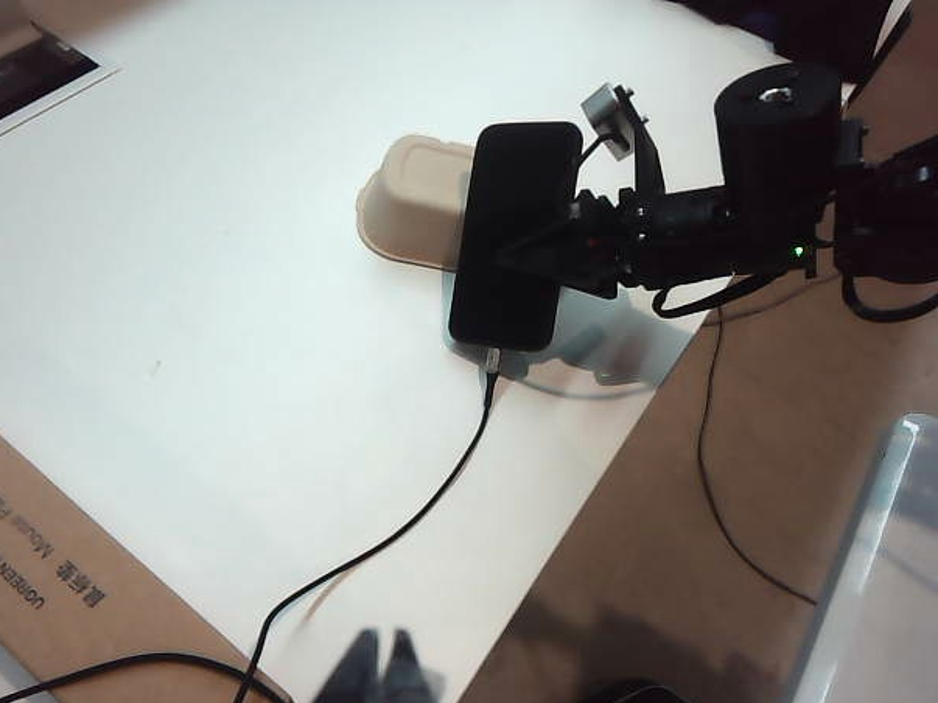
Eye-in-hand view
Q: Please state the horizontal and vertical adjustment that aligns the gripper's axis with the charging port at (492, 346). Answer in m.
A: right 0.03 meters, then down 0.15 meters
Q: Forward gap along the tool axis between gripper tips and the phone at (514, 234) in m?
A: 0.44 meters
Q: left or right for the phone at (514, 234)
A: right
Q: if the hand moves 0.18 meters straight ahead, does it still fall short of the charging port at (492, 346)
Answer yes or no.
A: yes
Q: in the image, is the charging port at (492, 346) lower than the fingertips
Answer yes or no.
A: no
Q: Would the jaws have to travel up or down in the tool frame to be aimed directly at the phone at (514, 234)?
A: down
